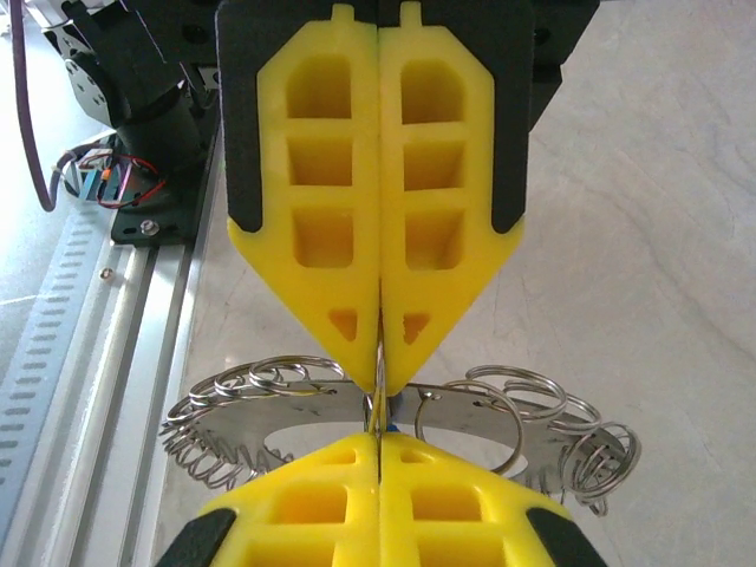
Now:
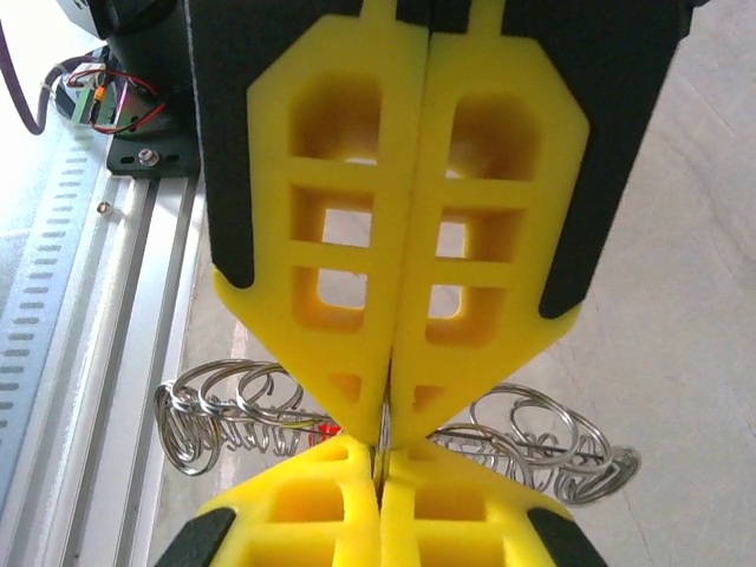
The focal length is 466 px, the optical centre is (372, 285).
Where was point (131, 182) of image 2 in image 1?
[133, 250]
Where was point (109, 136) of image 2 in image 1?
[113, 210]
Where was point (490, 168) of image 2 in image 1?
moved
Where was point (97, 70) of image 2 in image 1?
[105, 154]
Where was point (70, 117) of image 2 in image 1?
[77, 195]
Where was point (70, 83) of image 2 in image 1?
[82, 165]
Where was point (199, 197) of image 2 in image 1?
[195, 261]
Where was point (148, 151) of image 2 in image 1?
[149, 222]
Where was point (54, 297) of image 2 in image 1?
[57, 356]
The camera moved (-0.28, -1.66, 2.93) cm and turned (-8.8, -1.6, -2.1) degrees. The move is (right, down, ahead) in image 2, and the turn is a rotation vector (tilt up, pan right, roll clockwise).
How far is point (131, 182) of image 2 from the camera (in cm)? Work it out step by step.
Match in image 1: (133, 250)
Lens distortion: small
Without the rotation = (133, 250) rotated by (8.8, 1.6, 2.1) degrees = (146, 169)
Disparity in x = 146 − 131 = 15 px
Pixels from centre = 146 − 372 = -226 px
Depth = (focal length × move right − pixels from centre × move ahead) / disparity = (466 × (-0.28) − (-226) × 2.93) / 15 = (-130.48 − (-662.18)) / 15 = 531.7 / 15 = 35.4 cm
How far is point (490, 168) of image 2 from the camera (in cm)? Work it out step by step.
Match in image 1: it moved, so can't triangulate
Estimated depth ≈ 6.7 cm
